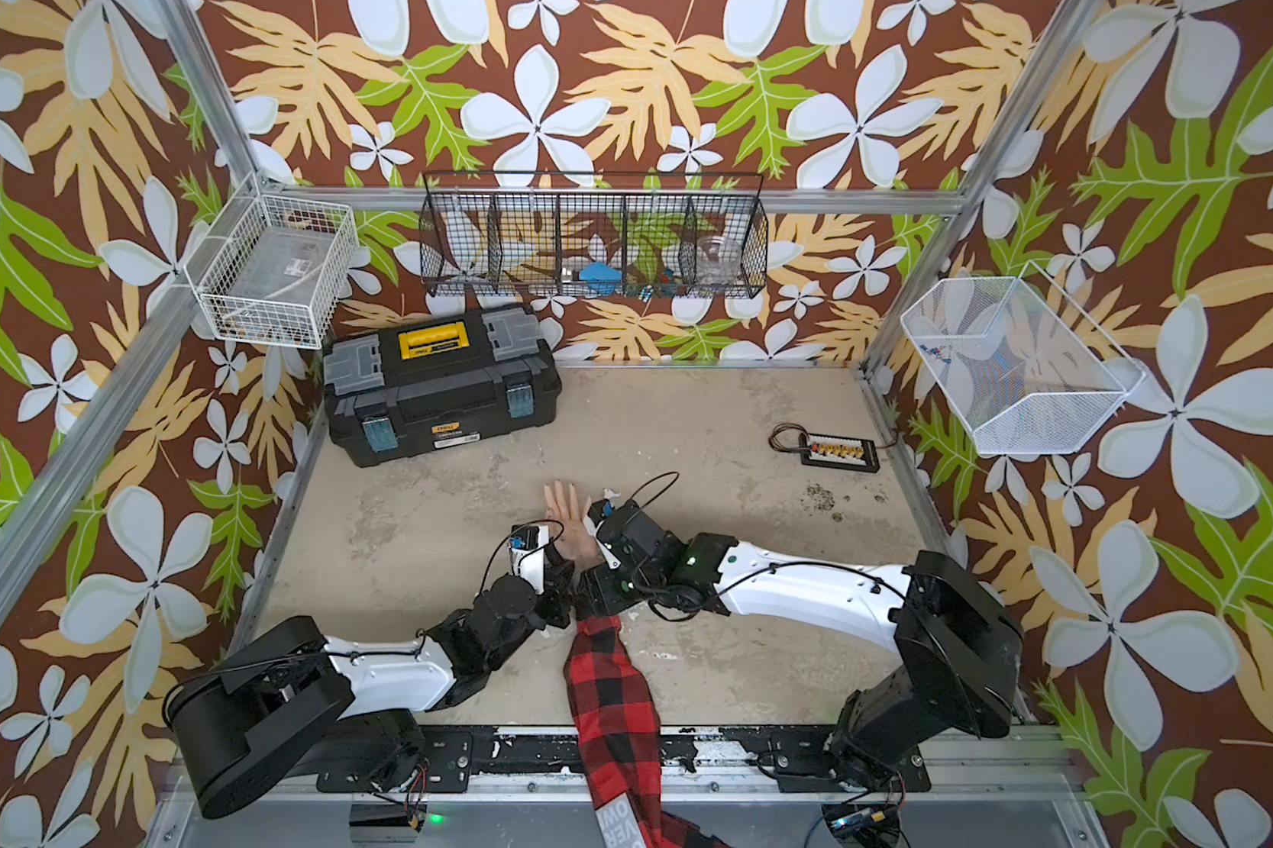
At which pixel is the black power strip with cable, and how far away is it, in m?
(840, 453), 1.070 m
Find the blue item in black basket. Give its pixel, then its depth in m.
(602, 279), 0.958 m
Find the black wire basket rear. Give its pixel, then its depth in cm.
(509, 235), 99.5 cm
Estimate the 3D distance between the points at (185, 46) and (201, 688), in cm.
82.6
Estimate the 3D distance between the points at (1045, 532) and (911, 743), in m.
0.43
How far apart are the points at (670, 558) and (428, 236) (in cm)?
70.2
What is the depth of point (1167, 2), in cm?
64.1
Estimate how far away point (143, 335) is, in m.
0.69
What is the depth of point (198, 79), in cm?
79.2
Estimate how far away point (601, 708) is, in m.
0.78
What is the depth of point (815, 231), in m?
1.02
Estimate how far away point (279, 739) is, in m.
0.43
